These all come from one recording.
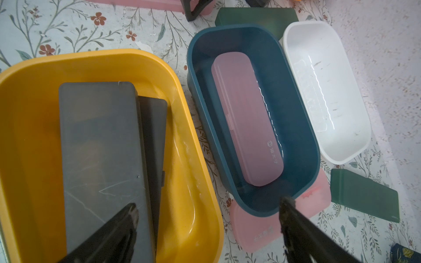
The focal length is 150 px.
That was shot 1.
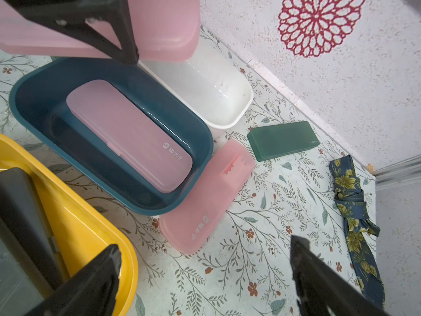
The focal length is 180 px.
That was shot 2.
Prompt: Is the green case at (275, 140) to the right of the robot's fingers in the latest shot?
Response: yes

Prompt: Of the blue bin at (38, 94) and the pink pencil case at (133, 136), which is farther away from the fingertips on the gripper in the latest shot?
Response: the blue bin

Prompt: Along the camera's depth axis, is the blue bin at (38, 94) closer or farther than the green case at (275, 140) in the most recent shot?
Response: closer

